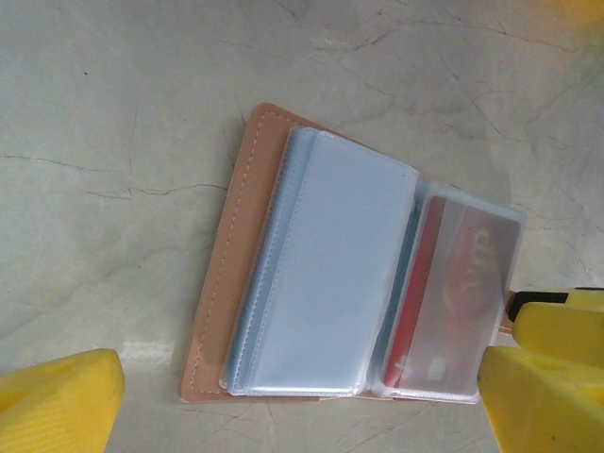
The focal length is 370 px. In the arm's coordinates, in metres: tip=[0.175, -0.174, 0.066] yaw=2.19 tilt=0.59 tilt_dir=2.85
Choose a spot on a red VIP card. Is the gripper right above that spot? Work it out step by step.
Red VIP card: pixel (462, 264)
Going straight down, the gripper lands at: (243, 318)
Gap right in the picture ~ 0.099 m
Gap up in the picture ~ 0.010 m
Picture right, in the arm's axes = (cos(yaw), sin(yaw)) = (cos(2.19), sin(2.19)) = (-0.580, 0.814)
Picture up, in the arm's axes = (-sin(yaw), cos(yaw)) = (-0.814, -0.580)
Move = gap right * picture right + gap up * picture up = 0.099 * (-0.580, 0.814) + 0.010 * (-0.814, -0.580) = (-0.066, 0.075) m
Goal = tip + move = (0.175, -0.174) + (-0.066, 0.075) = (0.109, -0.099) m
Distance to move = sqrt((-0.066)**2 + 0.075**2) = 0.100 m
Lined up (within 0.02 m)? 0.100 >= 0.02, so no
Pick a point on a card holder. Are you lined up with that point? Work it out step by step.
Card holder: pixel (319, 293)
Going straight down, the gripper lands at: (243, 318)
Gap right in the picture ~ 0.028 m
Gap up in the picture ~ 0.006 m
Picture right, in the arm's axes = (cos(yaw), sin(yaw)) = (cos(2.19), sin(2.19)) = (-0.580, 0.814)
Picture up, in the arm's axes = (-sin(yaw), cos(yaw)) = (-0.814, -0.580)
Move = gap right * picture right + gap up * picture up = 0.028 * (-0.580, 0.814) + 0.006 * (-0.814, -0.580) = (-0.021, 0.019) m
Goal = tip + move = (0.175, -0.174) + (-0.021, 0.019) = (0.154, -0.155) m
Distance to move = sqrt((-0.021)**2 + 0.019**2) = 0.028 m
Lined up (within 0.02 m)? 0.028 >= 0.02, so no
